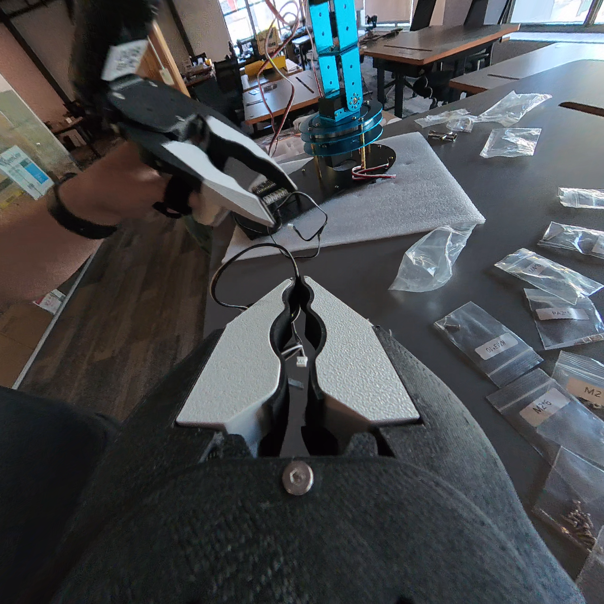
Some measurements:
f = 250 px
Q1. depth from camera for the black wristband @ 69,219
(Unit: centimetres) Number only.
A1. 26.2

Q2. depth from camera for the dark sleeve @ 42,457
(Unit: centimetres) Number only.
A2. 24.3

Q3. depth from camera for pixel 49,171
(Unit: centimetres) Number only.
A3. 264.0

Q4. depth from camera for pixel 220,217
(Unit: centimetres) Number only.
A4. 24.2

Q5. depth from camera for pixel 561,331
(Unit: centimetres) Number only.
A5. 18.7

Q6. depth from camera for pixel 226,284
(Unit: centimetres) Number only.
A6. 31.4

